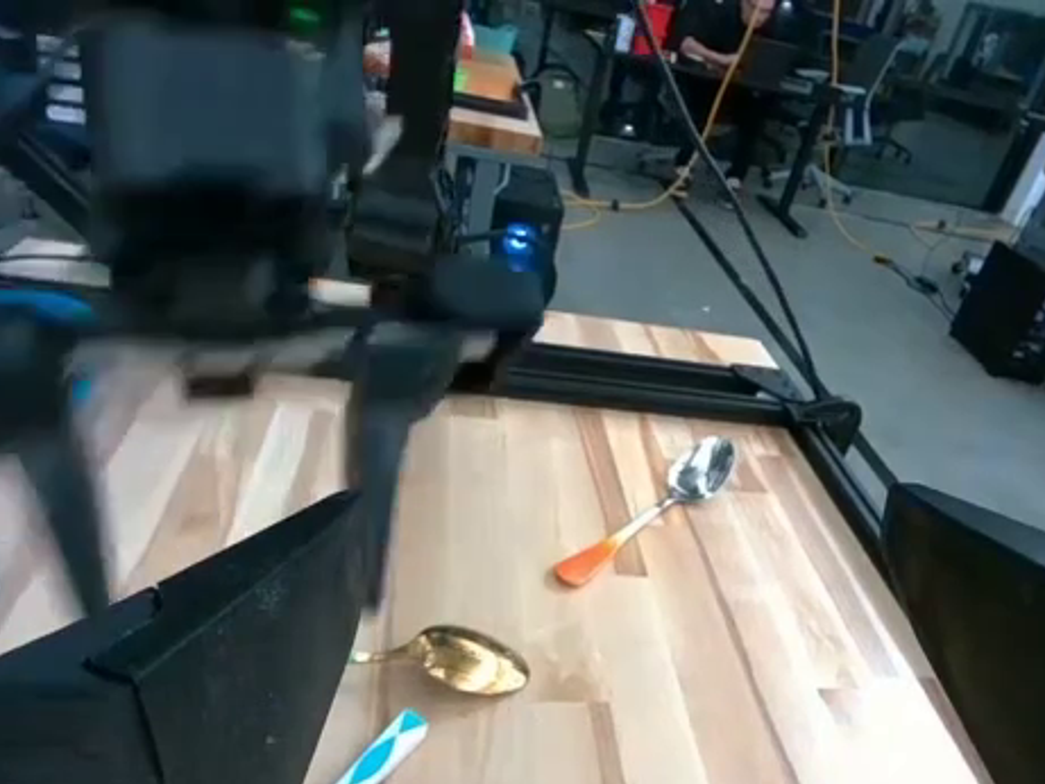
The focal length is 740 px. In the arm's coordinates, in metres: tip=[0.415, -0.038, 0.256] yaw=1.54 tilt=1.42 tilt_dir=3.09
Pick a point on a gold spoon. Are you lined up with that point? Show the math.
Gold spoon: at (461, 655)
Where the gripper would land if it went straight down: below the picture
Error right in the picture: about -0.031 m
Error up in the picture: about 0.192 m
Picture right, in the arm's axes = (cos(yaw), sin(yaw)) = (cos(1.54), sin(1.54)) = (0.031, 1.000)
Picture up, in the arm's axes = (-sin(yaw), cos(yaw)) = (-1.000, 0.031)
Move = error right * picture right + error up * picture up = -0.031 * (0.031, 1.000) + 0.192 * (-1.000, 0.031) = (-0.193, -0.025) m
Goal = tip + move = (0.415, -0.038) + (-0.193, -0.025) = (0.222, -0.063) m
Distance to move = sqrt((-0.193)^2 + (-0.025)^2) = 0.195 m
Lined up (within 0.02 m)? 0.195 >= 0.02, so no
